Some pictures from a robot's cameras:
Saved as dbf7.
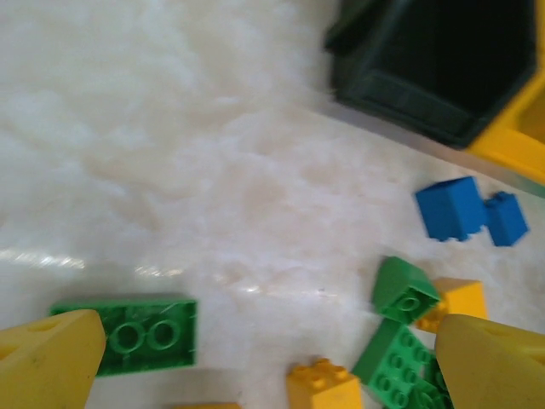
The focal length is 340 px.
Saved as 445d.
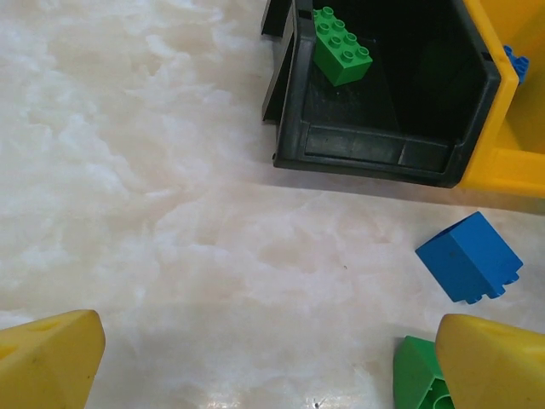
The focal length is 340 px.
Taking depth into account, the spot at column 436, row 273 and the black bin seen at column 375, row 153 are 85 mm apart.
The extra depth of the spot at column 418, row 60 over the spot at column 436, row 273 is 39 mm.
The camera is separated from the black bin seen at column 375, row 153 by 194 mm.
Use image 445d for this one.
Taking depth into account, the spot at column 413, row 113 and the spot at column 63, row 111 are 234 mm apart.
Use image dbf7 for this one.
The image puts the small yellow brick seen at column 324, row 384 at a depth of 185 mm.
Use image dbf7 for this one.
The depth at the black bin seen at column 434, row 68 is 284 mm.
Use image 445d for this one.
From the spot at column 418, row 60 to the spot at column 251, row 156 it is 146 mm.
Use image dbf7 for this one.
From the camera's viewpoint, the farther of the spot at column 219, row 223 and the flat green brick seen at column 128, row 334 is the spot at column 219, row 223.
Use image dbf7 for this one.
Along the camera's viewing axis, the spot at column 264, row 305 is 203 mm out.
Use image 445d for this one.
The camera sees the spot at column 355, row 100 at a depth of 263 mm.
